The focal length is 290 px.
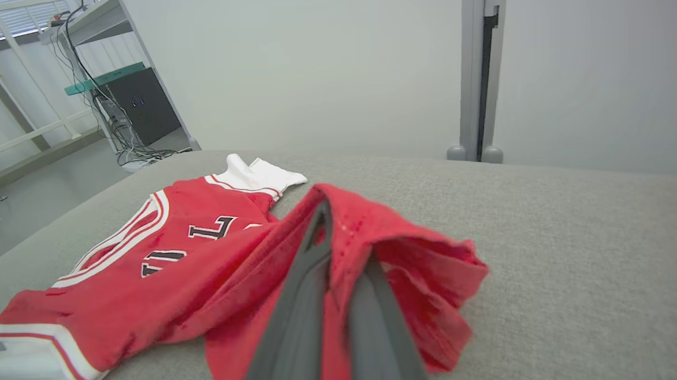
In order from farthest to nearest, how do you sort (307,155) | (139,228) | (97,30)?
(97,30)
(307,155)
(139,228)

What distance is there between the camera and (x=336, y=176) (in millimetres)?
362

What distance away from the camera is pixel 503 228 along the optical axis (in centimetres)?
22.9

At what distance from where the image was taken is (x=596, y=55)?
16.43 inches

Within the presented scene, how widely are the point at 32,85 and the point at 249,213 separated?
3099 mm

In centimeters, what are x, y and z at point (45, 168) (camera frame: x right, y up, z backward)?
(-230.6, 16.9, -213.2)

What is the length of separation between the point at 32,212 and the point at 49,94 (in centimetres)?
120.4

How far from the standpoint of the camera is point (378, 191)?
0.31 metres

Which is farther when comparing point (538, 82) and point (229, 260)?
point (538, 82)

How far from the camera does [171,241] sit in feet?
0.96

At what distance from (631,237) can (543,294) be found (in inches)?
3.72

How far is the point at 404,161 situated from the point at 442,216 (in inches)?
5.15

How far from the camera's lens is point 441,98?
56.5cm

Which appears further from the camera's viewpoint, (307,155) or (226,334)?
(307,155)

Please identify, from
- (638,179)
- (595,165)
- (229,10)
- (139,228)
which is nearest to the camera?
(638,179)

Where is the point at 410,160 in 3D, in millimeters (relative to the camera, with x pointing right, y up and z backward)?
(95, 40, -375)

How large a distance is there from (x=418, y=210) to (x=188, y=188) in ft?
0.97

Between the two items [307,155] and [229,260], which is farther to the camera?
[307,155]

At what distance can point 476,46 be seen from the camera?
49.3 cm

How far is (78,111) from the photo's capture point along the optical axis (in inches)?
93.24

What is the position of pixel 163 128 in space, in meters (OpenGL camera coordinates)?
(-1.244, 0.441, -1.990)

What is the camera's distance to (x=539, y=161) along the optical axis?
0.55 meters

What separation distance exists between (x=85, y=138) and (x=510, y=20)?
311.0cm
